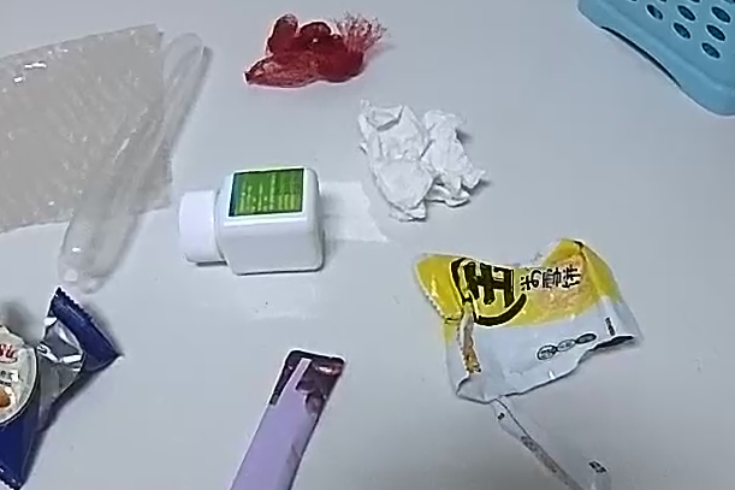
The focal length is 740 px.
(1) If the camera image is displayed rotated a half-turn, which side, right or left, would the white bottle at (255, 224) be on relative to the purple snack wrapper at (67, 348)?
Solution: left
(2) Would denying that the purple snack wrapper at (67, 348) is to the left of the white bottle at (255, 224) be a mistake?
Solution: yes
